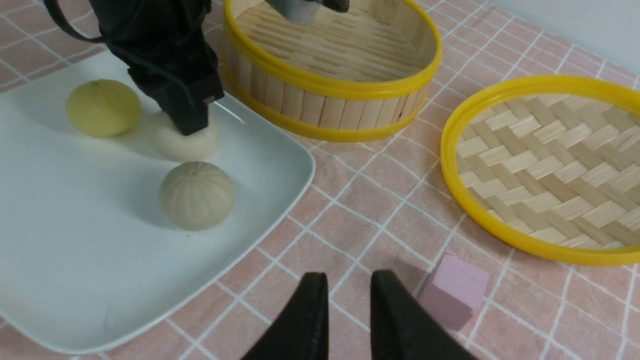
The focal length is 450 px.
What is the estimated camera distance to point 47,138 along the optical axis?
0.371 m

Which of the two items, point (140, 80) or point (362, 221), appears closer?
point (140, 80)

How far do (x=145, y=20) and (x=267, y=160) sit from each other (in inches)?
6.01

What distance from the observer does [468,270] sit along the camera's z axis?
0.321 meters

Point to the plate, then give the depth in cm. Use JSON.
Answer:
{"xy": [75, 240], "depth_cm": 31.8}

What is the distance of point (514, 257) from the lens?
37.9cm

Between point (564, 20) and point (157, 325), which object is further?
point (564, 20)

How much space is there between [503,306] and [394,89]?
0.663 ft

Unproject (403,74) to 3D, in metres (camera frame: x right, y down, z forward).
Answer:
(0.077, -0.119, 0.476)

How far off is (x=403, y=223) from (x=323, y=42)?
231 mm

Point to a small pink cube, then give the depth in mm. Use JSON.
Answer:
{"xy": [452, 290], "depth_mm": 307}

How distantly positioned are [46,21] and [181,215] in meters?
0.316

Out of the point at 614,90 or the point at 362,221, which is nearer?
the point at 362,221

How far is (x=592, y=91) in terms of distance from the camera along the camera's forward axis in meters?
0.469

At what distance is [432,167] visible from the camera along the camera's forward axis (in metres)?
0.436

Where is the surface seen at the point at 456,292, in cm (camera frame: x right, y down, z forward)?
(8.5, 7.0, 30.7)

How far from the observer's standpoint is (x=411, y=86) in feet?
1.365

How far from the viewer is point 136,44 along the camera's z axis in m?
0.281

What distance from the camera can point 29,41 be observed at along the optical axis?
452mm
